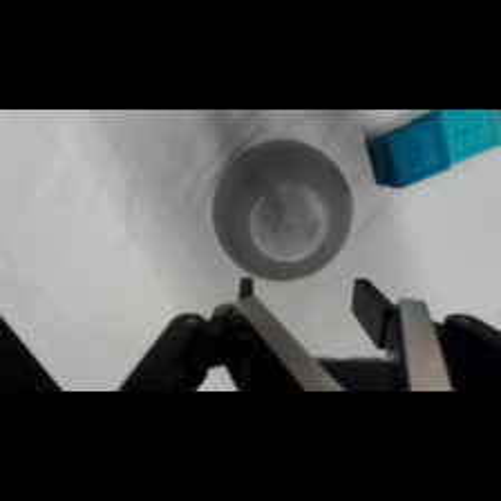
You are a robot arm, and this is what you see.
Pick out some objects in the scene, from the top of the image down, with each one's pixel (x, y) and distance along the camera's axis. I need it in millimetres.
blue block: [468, 133]; 282 mm
blue block: [419, 153]; 286 mm
blue block: [379, 153]; 307 mm
gray cup: [282, 211]; 284 mm

